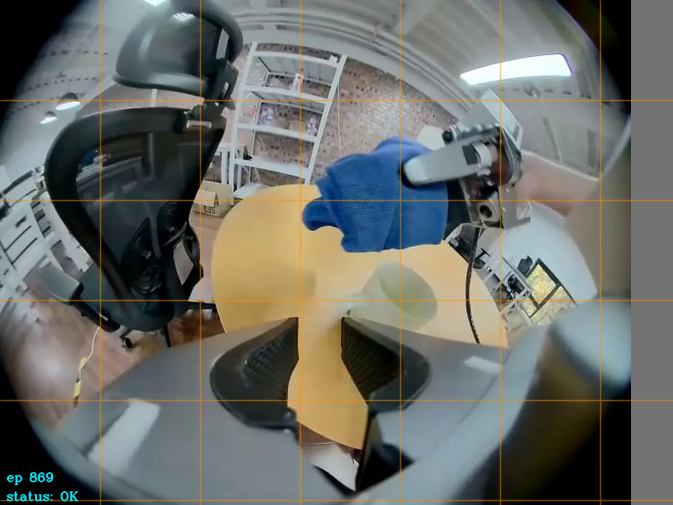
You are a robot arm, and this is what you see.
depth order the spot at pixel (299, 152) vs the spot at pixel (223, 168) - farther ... The spot at pixel (299, 152).
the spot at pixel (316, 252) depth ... 305 millimeters.
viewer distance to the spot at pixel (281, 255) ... 269 millimeters.
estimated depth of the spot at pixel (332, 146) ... 1877 millimeters.
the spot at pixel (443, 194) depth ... 114 millimeters.
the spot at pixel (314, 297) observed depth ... 217 millimeters.
